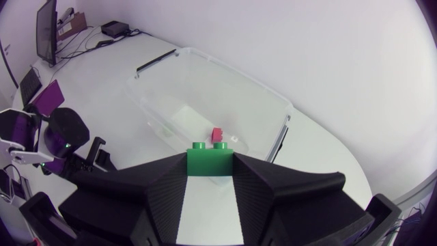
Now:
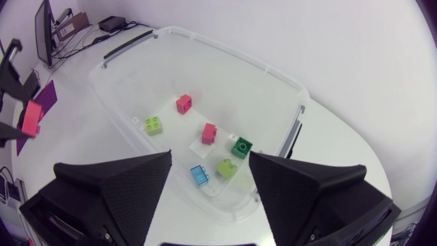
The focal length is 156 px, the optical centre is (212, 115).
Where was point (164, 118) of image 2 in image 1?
[176, 122]
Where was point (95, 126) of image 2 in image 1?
[110, 127]
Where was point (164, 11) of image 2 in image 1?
[170, 23]
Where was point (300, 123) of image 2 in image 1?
[286, 127]
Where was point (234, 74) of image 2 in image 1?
[240, 91]
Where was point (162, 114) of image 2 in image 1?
[174, 118]
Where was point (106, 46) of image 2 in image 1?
[110, 51]
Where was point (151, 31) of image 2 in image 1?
[174, 50]
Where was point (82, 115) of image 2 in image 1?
[95, 117]
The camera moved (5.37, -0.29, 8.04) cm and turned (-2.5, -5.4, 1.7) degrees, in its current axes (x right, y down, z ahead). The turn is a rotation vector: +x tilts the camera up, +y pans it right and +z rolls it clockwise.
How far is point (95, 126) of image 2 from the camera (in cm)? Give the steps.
Same point in image 1: (110, 127)
Lens distortion: too large to triangulate
Depth ≈ 32.3 cm
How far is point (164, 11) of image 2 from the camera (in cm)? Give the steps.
Same point in image 1: (170, 23)
Lens distortion: too large to triangulate
Depth ≈ 54.7 cm
